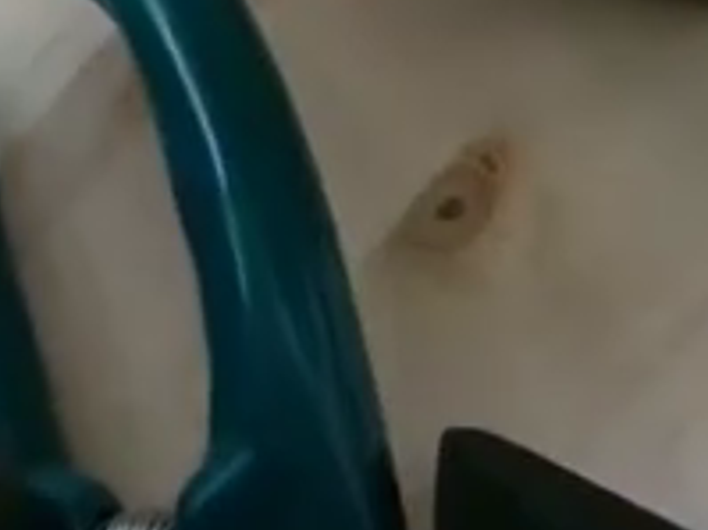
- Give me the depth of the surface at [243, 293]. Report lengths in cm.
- 9.6 centimeters.
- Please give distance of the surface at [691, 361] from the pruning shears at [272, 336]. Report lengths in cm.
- Straight line: 4.7 centimeters.
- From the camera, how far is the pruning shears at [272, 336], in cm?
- Close to 9.6 centimeters.
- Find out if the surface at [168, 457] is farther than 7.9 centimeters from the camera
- yep
